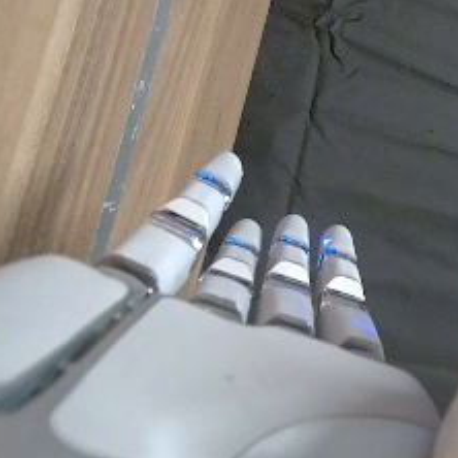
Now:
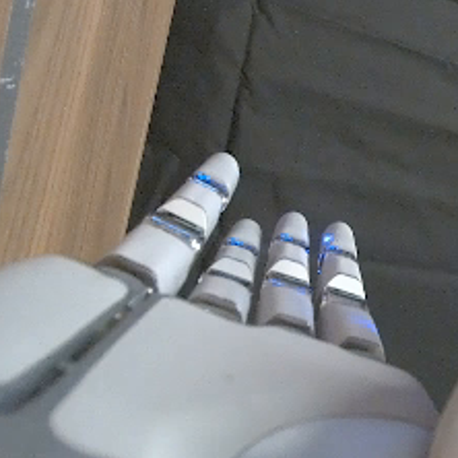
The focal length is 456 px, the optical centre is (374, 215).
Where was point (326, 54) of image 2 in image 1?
[373, 160]
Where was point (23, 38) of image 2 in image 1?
[125, 166]
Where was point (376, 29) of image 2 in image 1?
[419, 136]
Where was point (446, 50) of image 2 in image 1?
out of view
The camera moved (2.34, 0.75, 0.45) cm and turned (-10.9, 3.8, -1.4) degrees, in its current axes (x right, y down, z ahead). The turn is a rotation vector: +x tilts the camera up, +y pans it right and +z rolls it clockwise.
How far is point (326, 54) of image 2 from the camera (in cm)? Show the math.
Match in image 1: (373, 160)
Lens distortion: small, but non-square pixels can throw off triangulation
Estimated depth ≈ 61.9 cm
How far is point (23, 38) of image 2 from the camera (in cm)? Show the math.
Match in image 1: (125, 166)
Lens distortion: small, but non-square pixels can throw off triangulation
Estimated depth ≈ 23.5 cm
